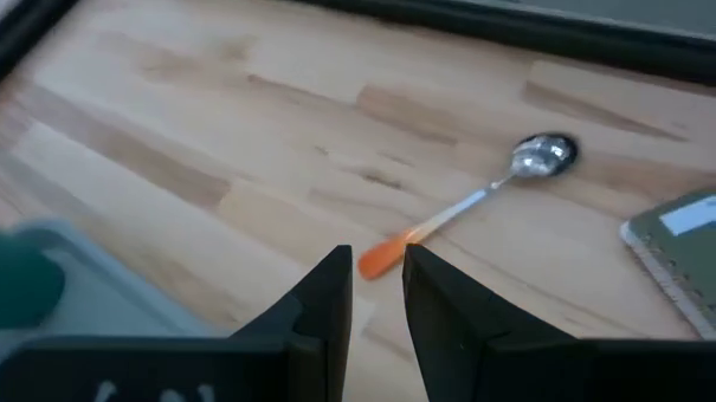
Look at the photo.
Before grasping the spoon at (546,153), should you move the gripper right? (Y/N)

Y

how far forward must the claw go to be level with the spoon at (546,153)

5.9 inches

